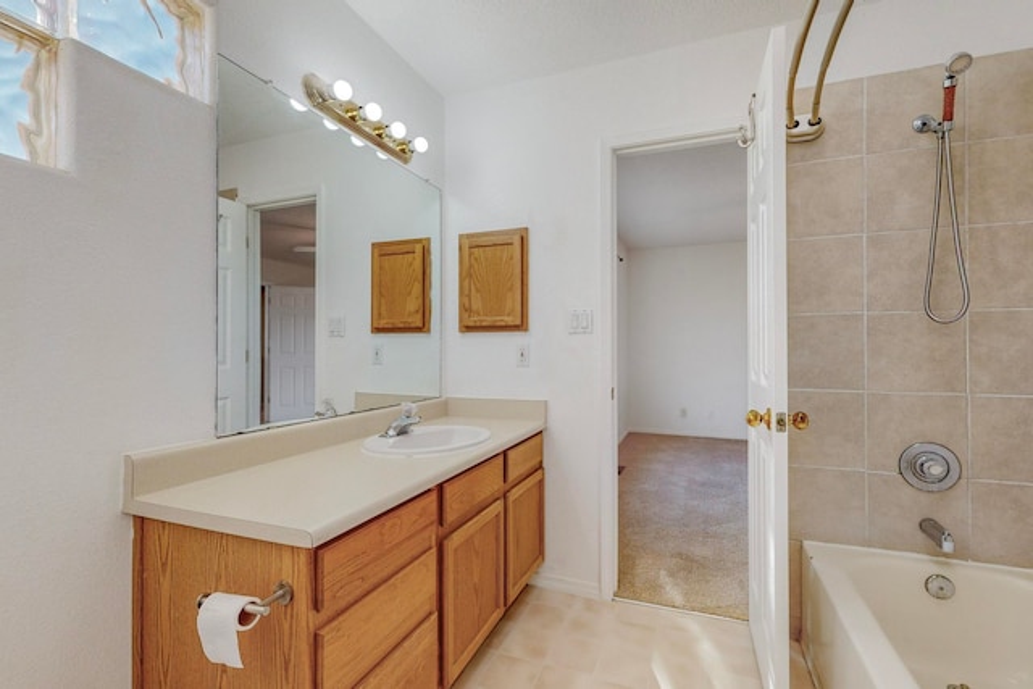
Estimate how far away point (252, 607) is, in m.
0.875
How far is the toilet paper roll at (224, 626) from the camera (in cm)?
81.3
